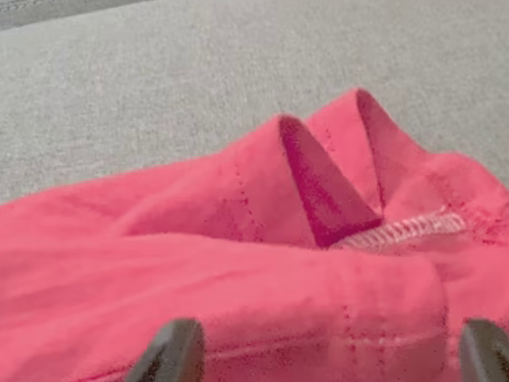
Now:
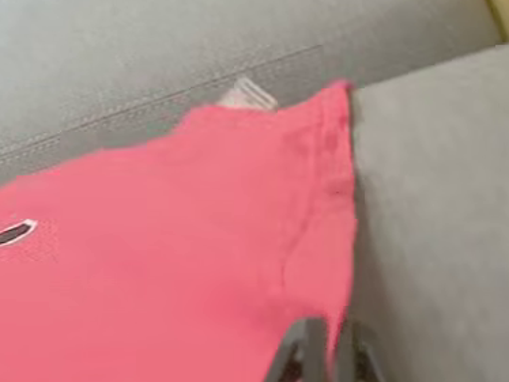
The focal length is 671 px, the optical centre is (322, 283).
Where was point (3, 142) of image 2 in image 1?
out of view
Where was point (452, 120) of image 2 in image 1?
out of view
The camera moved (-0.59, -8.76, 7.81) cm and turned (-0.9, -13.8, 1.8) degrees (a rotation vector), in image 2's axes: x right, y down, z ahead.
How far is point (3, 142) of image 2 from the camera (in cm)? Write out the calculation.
Same point in image 1: out of view, so can't triangulate
Depth by eye ≈ 49.3 cm
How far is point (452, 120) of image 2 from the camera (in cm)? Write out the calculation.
Same point in image 1: out of view, so can't triangulate
Depth by eye ≈ 26.0 cm
